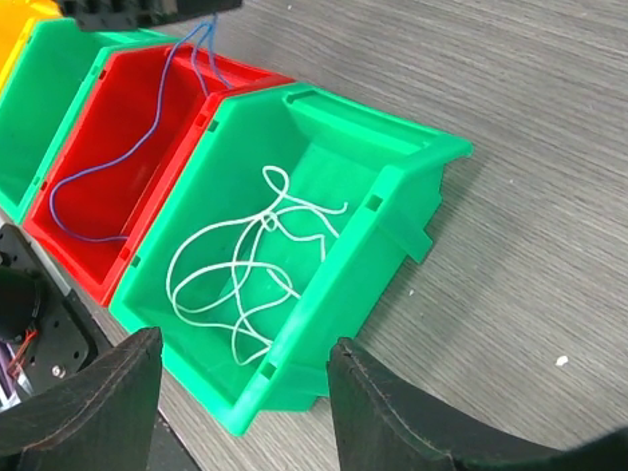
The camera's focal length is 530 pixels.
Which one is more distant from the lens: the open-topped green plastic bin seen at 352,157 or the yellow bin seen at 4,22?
The yellow bin.
